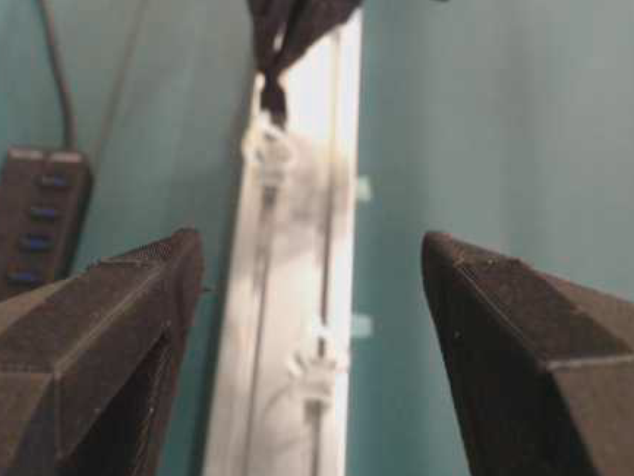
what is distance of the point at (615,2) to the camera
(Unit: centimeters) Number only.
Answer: 64.9
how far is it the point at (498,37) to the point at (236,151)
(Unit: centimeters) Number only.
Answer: 20.2
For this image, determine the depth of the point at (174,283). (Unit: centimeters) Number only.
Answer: 14.0
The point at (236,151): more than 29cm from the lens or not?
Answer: yes
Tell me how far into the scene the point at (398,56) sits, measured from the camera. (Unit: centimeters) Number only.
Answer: 60.1
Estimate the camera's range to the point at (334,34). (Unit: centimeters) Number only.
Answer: 58.7
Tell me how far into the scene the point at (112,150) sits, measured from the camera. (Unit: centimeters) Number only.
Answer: 54.3
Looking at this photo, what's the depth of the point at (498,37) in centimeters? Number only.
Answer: 61.8
